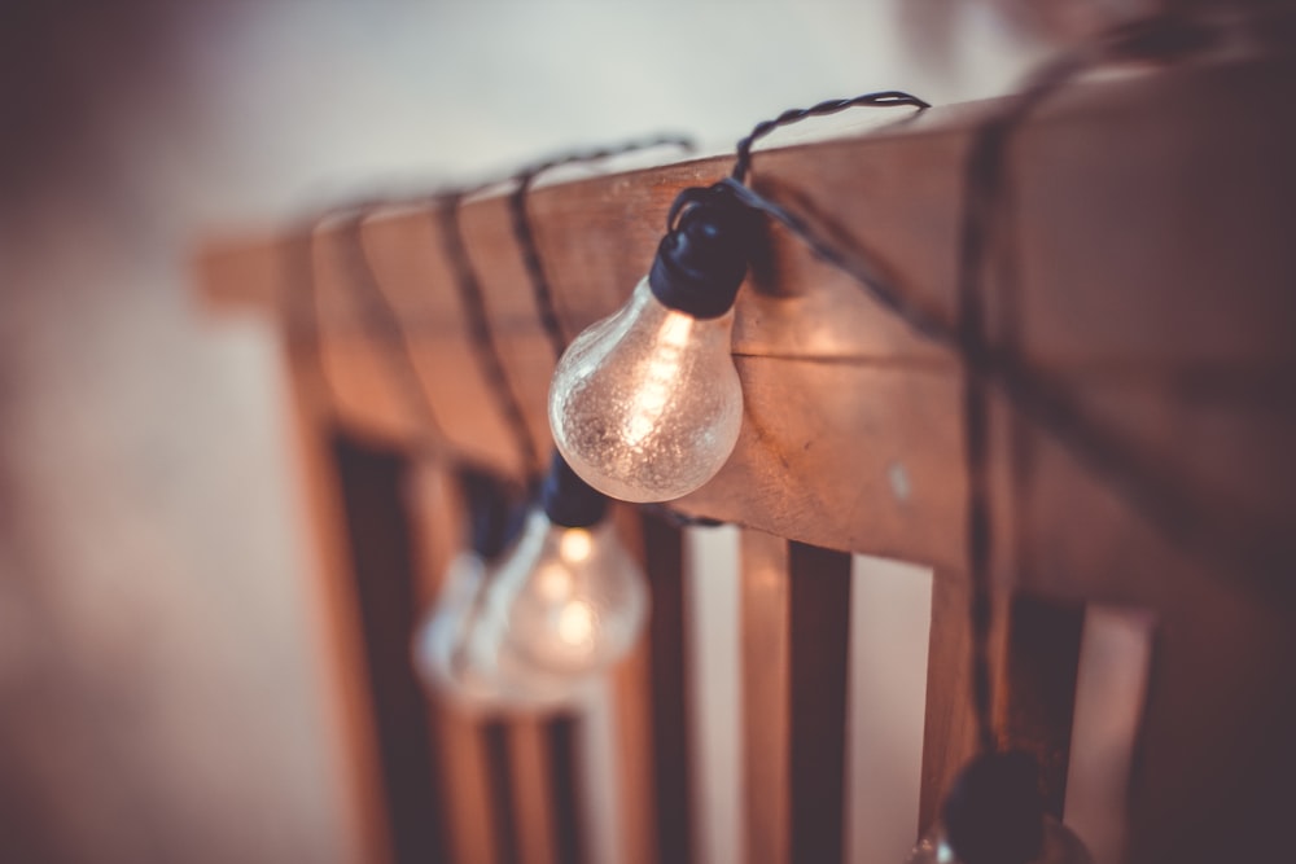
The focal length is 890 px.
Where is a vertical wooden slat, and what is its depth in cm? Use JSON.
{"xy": [946, 694], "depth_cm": 30.9}
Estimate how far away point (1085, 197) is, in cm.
20.4
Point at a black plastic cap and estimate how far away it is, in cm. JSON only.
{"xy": [704, 258], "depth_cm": 24.0}
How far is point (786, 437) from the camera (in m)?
0.294
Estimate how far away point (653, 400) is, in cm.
25.1
